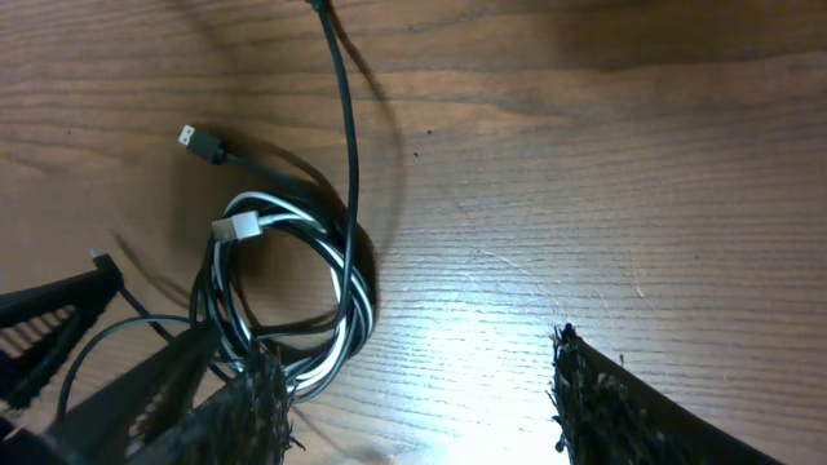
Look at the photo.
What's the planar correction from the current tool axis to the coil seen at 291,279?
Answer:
Aligning the claw with the coil seen at 291,279 in the tool frame takes 7.4 centimeters left and 6.3 centimeters down.
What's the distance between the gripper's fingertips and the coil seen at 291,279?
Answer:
The coil seen at 291,279 lies roughly 17.9 centimeters from the fingertips.
